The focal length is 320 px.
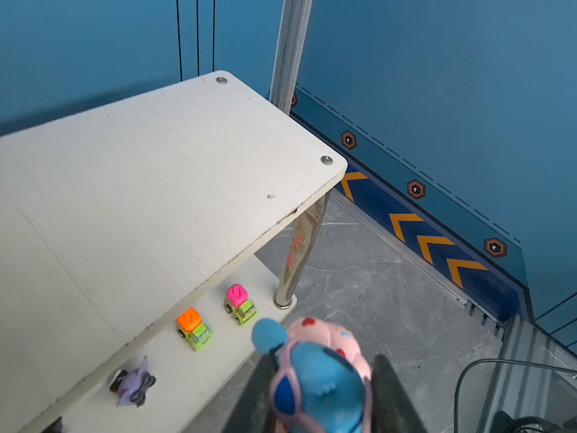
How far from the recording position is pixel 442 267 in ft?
2.51

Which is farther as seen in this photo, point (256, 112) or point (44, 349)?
point (256, 112)

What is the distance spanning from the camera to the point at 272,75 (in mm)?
797

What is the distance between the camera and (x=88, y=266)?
0.23 metres

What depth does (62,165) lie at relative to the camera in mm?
271

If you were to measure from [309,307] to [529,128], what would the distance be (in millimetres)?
485

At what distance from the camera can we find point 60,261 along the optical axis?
0.23 metres

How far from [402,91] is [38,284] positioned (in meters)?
0.62

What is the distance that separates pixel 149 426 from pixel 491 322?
0.66 m

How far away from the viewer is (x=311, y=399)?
0.280 ft

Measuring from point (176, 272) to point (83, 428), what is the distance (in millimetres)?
307

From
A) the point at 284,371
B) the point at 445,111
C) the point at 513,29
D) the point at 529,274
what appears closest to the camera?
the point at 284,371

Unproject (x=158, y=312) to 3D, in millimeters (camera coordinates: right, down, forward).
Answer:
(-78, 54, 216)

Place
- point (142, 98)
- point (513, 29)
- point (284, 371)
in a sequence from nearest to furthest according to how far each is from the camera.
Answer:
point (284, 371), point (142, 98), point (513, 29)

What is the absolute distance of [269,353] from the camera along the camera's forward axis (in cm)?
9.7

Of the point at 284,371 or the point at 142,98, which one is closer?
the point at 284,371

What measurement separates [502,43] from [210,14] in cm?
49.8

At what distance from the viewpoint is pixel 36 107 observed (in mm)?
476

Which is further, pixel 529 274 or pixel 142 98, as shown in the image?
pixel 529 274

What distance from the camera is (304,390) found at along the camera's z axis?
8.6cm

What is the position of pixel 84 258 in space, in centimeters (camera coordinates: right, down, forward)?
(-13.0, 2.4, 22.9)

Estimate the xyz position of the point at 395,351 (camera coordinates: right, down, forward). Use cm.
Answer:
(19.9, 22.9, 59.2)

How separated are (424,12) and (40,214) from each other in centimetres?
59.4
